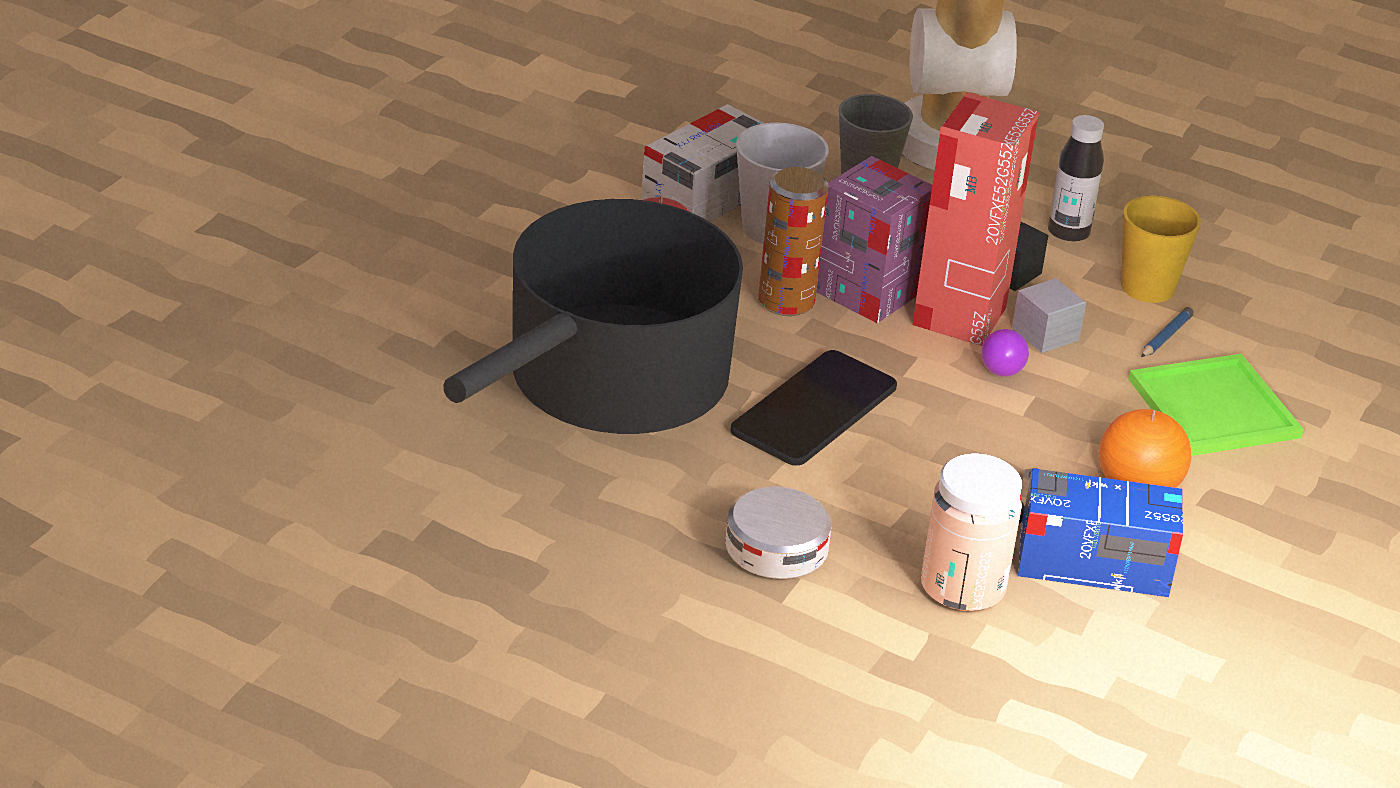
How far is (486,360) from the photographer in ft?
7.151

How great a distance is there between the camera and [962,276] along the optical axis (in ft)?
8.045

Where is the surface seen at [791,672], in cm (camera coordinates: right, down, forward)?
(7.1, 21.7, 211.0)

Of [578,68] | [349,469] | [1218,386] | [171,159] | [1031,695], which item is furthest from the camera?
[578,68]

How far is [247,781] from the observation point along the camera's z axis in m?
1.974

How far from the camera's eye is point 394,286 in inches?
98.25

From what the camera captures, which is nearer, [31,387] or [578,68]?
[31,387]

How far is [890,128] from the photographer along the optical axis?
268.8cm

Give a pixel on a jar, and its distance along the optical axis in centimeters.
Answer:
(972,532), 212.8 centimeters

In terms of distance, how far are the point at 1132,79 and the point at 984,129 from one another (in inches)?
22.82

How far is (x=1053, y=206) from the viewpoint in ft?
8.640

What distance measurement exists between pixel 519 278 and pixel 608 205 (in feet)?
0.494

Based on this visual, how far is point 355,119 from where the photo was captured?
2.728 m

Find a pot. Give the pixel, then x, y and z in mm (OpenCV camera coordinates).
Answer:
(621, 286), at (-72, -98, 2480)

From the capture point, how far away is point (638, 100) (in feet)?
9.177

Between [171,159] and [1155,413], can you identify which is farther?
[171,159]

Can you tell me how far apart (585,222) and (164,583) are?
0.527 meters

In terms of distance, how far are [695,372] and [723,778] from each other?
439 mm

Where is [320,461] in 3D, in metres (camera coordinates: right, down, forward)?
(-0.319, 0.057, 2.280)
